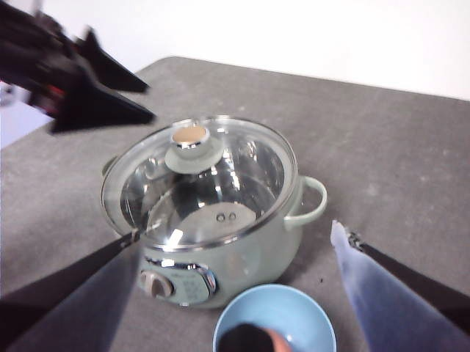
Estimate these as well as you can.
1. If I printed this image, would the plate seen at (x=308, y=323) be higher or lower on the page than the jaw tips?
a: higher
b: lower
b
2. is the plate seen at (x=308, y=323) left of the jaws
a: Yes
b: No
b
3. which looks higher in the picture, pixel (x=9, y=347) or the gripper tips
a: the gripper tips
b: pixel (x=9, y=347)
a
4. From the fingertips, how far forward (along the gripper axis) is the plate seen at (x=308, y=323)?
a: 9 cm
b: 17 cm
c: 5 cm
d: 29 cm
b
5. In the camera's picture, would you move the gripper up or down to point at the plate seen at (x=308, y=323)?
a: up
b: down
b
